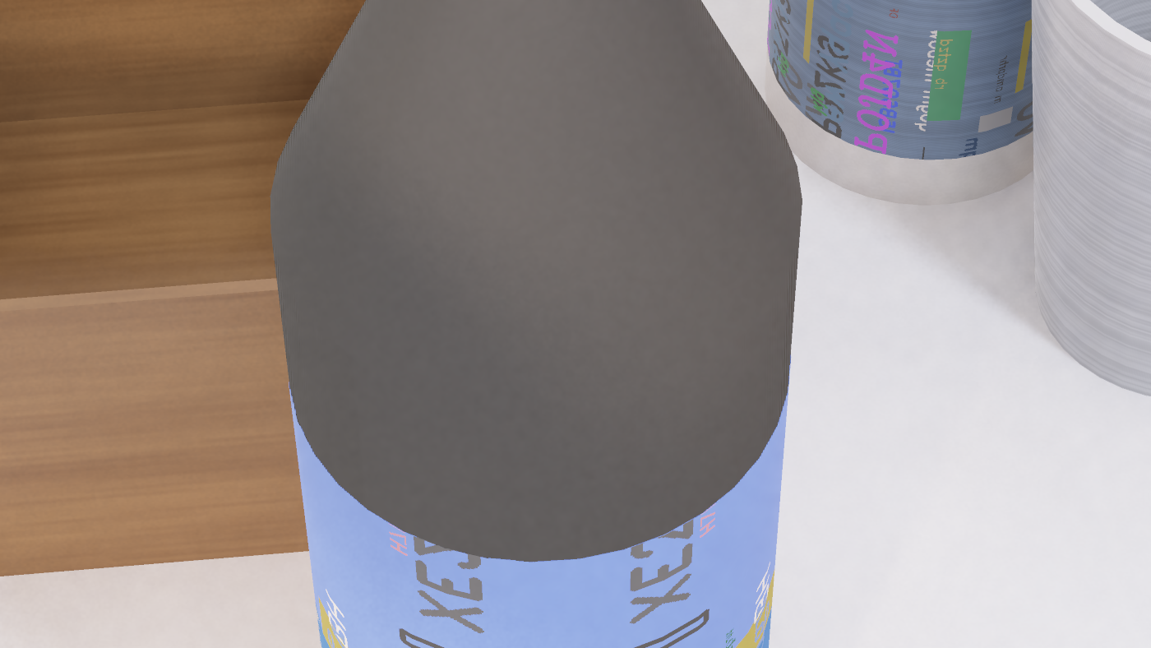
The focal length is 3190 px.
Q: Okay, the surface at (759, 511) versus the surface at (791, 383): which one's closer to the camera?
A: The surface at (759, 511) and the surface at (791, 383) differ in depth, and the closer of them is the surface at (759, 511).
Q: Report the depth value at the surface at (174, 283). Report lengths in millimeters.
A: The surface at (174, 283) sits 683 mm from the camera.
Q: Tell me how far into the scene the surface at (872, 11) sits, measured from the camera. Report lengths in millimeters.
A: From the lens, the surface at (872, 11) is about 658 mm away.
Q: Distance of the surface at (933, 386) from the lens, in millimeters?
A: The camera sees the surface at (933, 386) at a depth of 668 mm.
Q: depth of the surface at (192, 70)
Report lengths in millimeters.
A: The picture puts the surface at (192, 70) at a depth of 706 mm.
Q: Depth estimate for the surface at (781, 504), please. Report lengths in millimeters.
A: The picture puts the surface at (781, 504) at a depth of 649 mm.
